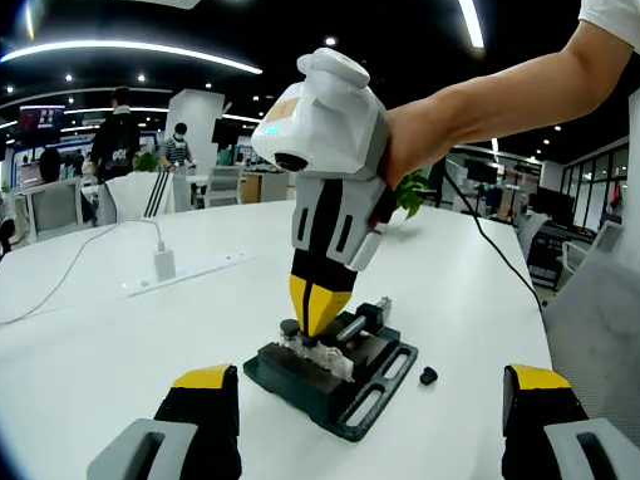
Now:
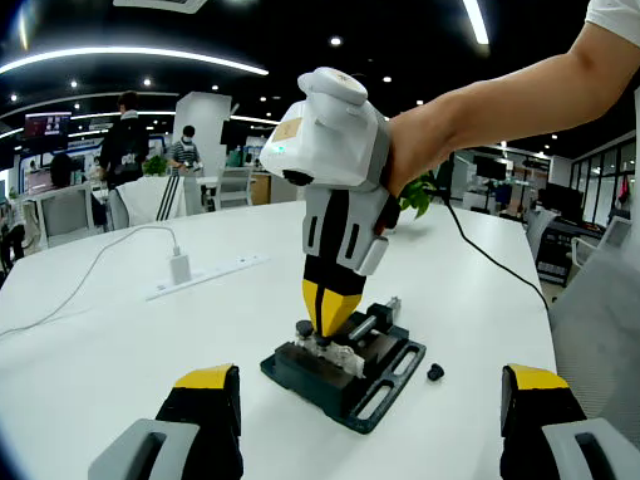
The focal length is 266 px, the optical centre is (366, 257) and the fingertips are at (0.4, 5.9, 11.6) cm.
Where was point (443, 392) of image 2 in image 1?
[437, 396]
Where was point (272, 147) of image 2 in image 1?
[266, 128]
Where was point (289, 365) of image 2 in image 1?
[273, 367]
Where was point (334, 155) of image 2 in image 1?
[332, 137]
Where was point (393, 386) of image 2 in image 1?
[384, 391]
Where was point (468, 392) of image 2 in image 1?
[462, 397]
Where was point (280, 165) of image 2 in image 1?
[273, 146]
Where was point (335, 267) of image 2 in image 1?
[325, 261]
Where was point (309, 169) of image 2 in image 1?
[304, 151]
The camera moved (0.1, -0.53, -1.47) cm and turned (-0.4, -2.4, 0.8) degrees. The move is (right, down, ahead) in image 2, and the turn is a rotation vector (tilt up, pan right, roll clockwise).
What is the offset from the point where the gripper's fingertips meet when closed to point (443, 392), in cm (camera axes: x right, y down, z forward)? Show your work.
In image 1: (437, 396)
Lens distortion: too large to triangulate
Depth by eye ≈ 24.8 cm
Right of the camera ≈ 8.2 cm
Down from the camera ≈ 14.3 cm
Offset = (right, down, depth) - fingertips = (8.2, 14.3, 24.8) - (0.4, 5.9, 11.6) = (7.8, 8.4, 13.2) cm
Would closing now pinch that exact spot? no
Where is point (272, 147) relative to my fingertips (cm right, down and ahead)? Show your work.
In image 1: (266, 128)
Lens distortion: too large to triangulate
Depth by eye ≈ 15.2 cm
Right of the camera ≈ -6.0 cm
Down from the camera ≈ -7.0 cm
Offset = (right, down, depth) - fingertips = (-6.0, -7.0, 15.2) - (0.4, 5.9, 11.6) = (-6.4, -12.9, 3.6) cm
Would closing now pinch that exact spot? no
